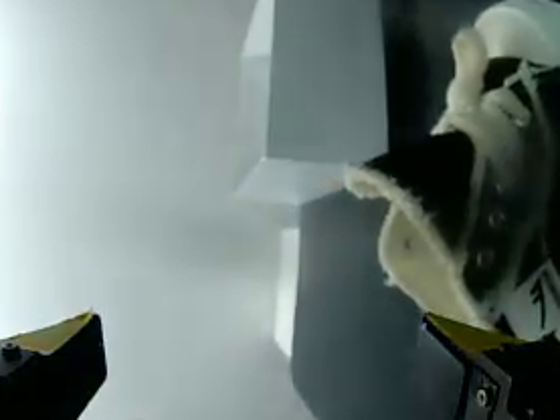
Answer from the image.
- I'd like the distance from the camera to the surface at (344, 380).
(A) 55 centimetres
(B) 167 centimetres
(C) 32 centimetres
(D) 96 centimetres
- A
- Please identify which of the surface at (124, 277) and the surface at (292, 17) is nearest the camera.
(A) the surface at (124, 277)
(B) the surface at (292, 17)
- B
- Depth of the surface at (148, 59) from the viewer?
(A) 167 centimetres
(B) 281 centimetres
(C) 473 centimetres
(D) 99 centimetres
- A
